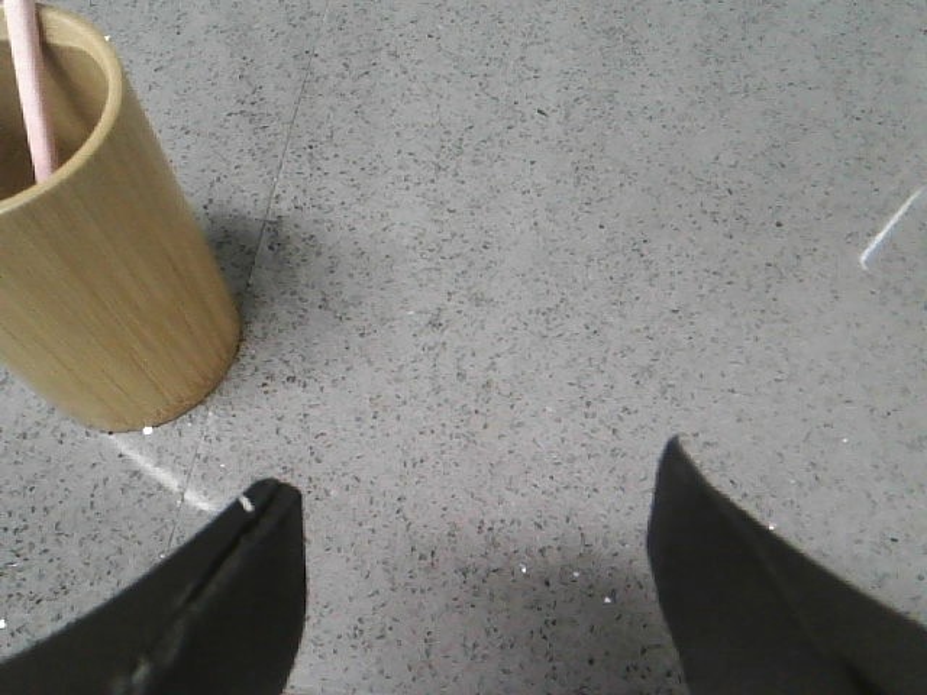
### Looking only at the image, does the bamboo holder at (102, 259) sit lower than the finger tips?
no

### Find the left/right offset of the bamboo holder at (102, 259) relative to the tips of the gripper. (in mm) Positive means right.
-102

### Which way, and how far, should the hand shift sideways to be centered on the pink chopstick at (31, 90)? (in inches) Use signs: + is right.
-5.0

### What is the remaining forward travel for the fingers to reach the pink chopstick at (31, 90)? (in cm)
12.1

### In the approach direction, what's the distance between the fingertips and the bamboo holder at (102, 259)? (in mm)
94

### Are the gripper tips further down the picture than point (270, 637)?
no

